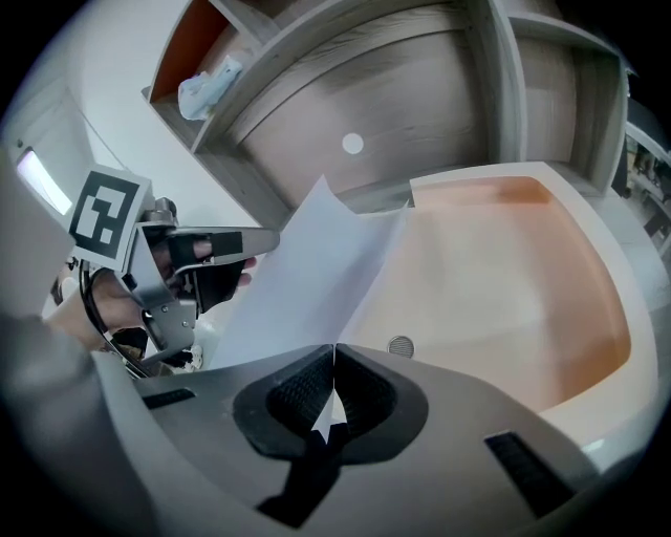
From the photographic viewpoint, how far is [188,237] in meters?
0.099

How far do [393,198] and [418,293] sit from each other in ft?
0.699

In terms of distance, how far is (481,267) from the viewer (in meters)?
0.146

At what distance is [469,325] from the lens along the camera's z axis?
0.414ft

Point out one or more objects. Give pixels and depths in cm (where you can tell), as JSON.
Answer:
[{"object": "paper", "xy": [305, 267]}, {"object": "small round disc", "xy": [398, 345], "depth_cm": 15.2}]

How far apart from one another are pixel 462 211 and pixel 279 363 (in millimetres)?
295

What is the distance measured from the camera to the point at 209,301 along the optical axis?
15.1 centimetres

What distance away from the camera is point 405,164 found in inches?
12.27

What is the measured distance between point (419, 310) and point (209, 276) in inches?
9.24

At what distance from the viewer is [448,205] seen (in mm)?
219

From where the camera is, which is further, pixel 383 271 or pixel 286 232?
pixel 383 271

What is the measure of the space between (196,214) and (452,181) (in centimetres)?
117.1

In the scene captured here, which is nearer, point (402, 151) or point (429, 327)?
point (429, 327)

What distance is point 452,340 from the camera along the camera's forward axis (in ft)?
0.421

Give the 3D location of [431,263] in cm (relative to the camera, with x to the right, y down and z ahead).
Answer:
(12.5, -0.4, 18.5)

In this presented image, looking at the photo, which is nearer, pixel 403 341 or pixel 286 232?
pixel 403 341

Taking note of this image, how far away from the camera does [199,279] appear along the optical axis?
0.450ft

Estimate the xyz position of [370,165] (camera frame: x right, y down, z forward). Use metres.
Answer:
(0.088, -0.249, 0.342)
